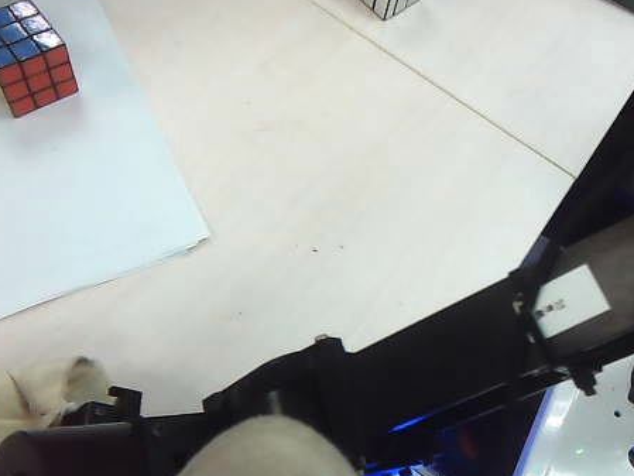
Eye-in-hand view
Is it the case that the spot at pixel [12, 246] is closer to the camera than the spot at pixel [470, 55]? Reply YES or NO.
YES
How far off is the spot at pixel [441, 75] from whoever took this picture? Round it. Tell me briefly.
Maybe 26 in.
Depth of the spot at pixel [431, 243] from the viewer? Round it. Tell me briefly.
Roughly 22 in.
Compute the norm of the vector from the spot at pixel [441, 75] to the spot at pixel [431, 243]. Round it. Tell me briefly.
Best guess: 8 in.
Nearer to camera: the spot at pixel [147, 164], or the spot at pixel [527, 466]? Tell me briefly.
The spot at pixel [527, 466] is closer.
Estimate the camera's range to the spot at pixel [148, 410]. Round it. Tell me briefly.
Roughly 19 in.
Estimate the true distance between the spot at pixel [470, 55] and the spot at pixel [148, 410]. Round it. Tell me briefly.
It comes to 19 in.
